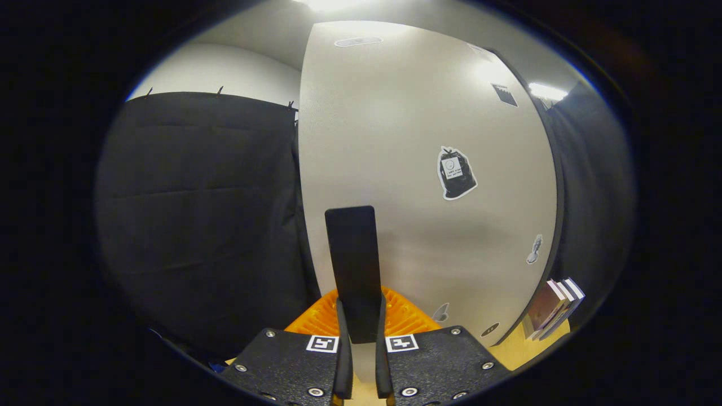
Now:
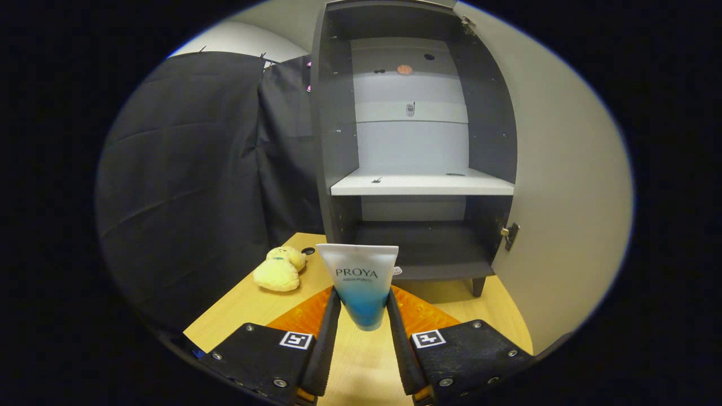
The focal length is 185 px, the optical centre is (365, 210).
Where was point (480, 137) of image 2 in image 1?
hidden
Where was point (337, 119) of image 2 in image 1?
hidden
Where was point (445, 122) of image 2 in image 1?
hidden
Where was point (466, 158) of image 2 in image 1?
hidden
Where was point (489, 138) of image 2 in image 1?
hidden
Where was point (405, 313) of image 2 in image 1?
on the gripper
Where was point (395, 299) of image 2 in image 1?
on the gripper
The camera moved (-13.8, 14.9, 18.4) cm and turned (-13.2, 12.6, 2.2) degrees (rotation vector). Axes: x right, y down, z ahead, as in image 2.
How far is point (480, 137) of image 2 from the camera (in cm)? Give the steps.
Same point in image 1: hidden, so can't triangulate
Depth by eye ≈ 38.8 cm
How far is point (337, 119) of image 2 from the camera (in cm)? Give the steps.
Same point in image 1: hidden, so can't triangulate
Depth by eye ≈ 32.7 cm
